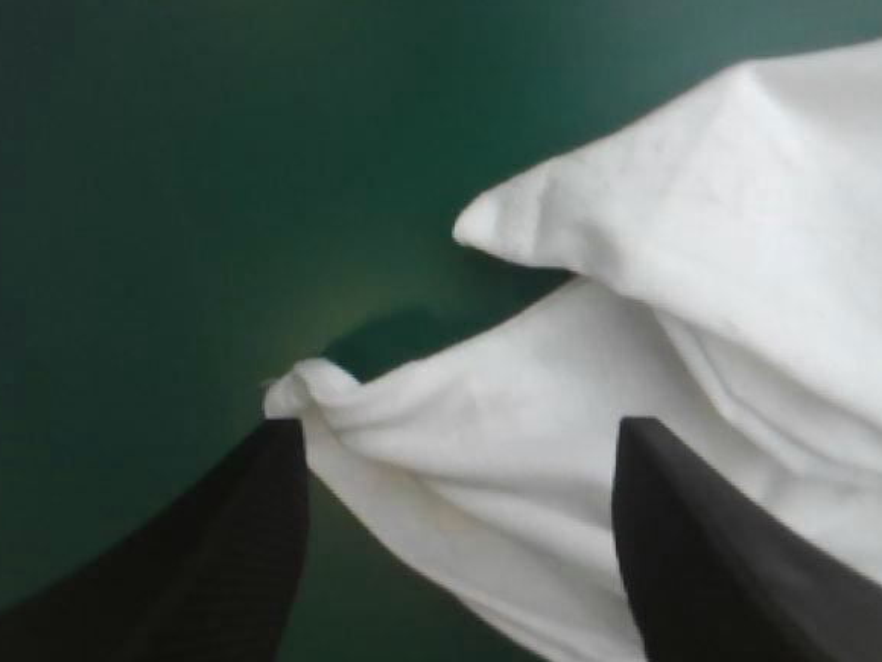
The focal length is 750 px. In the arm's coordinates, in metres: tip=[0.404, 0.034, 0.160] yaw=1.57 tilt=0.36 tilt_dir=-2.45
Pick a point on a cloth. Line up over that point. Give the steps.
Cloth: at (756, 233)
Spot straight below the gripper: (526, 378)
Error right in the image ≈ 0.050 m
Error up in the image ≈ 0.035 m
Image right, in the arm's axes = (cos(yaw), sin(yaw)) = (cos(1.57), sin(1.57)) = (0.001, 1.000)
Image up, in the arm's axes = (-sin(yaw), cos(yaw)) = (-1.000, 0.001)
Move = error right × image right + error up × image up = 0.050 × (0.001, 1.000) + 0.035 × (-1.000, 0.001) = (-0.035, 0.050) m
Goal = tip + move = (0.404, 0.034) + (-0.035, 0.050) = (0.369, 0.084) m
Length of the move = √((-0.035)² + 0.050²) = 0.061 m
Lined up to begin with (within 0.02 m)? 0.061 ≥ 0.02, so no
